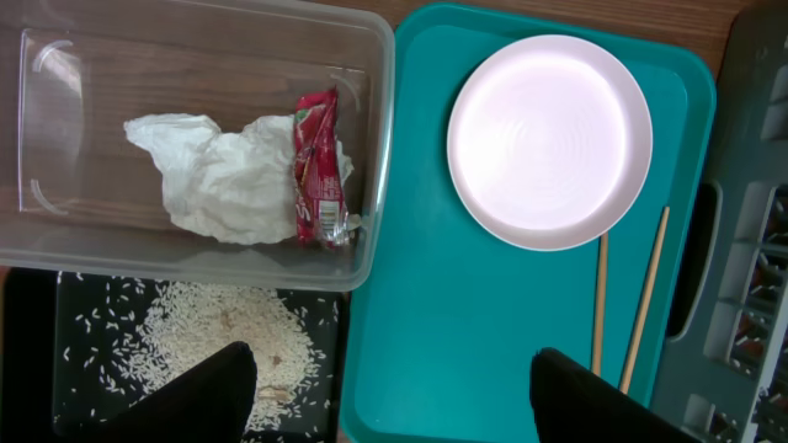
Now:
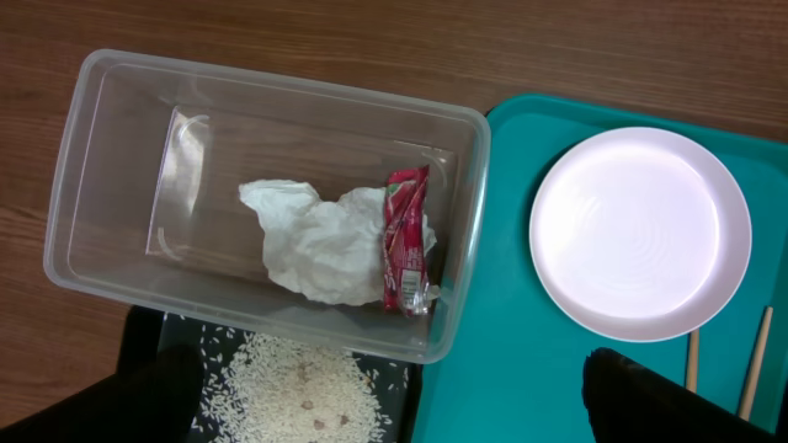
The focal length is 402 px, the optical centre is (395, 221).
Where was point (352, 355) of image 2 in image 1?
[277, 294]
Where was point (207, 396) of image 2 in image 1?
[124, 357]
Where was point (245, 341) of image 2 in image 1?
[158, 295]
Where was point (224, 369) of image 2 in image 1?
[139, 327]
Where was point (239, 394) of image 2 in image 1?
[160, 350]
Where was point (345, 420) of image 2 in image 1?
[277, 360]
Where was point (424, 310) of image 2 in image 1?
[345, 240]
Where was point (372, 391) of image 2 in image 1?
[302, 329]
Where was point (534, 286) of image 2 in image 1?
[457, 207]
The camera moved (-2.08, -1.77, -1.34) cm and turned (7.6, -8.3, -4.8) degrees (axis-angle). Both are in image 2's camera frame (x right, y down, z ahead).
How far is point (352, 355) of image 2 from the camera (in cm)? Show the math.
In image 1: (277, 294)
Lens distortion: small
Without the rotation = (277, 294) rotated by (-7.6, 8.3, 4.8) degrees = (328, 340)
Parallax in x = 328 - 352 = -24 px
Pixels from centre = 328 - 395 = -67 px
Depth = (focal length * move right - pixels from centre * move ahead) / parallax = (402 * (-2.08) - (-67) * (-1.34)) / (-24) = (-836.16 - 89.78) / (-24) = -925.94 / (-24) = 38.6 cm
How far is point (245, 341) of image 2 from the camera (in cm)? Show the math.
In image 1: (158, 295)
Lens distortion: small
Without the rotation = (158, 295) rotated by (-7.6, 8.3, 4.8) degrees = (218, 327)
Parallax in x = 218 - 245 = -27 px
Pixels from centre = 218 - 395 = -177 px
Depth = (focal length * move right - pixels from centre * move ahead) / parallax = (402 * (-2.08) - (-177) * (-1.34)) / (-27) = (-836.16 - 237.18) / (-27) = -1073.34 / (-27) = 39.8 cm
